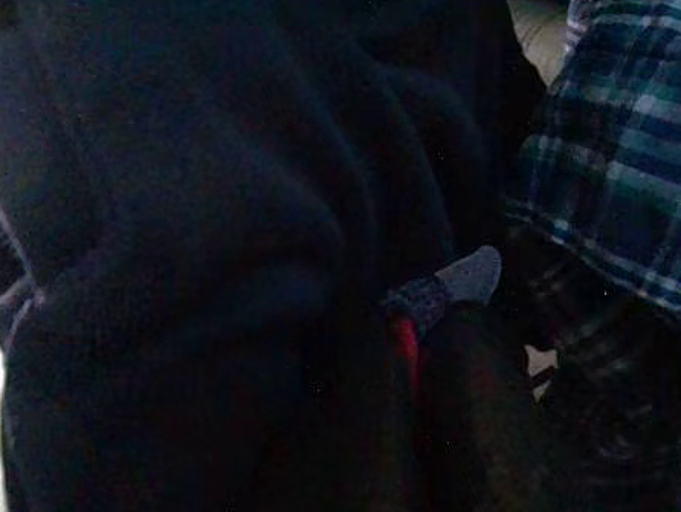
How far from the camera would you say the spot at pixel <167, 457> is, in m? 0.065
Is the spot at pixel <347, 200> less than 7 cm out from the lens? Nope
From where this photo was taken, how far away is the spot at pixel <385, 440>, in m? 0.061
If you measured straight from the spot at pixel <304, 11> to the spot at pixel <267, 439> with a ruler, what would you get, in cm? 5.7
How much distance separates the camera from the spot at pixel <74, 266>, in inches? 2.5
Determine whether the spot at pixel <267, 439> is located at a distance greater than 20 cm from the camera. Nope
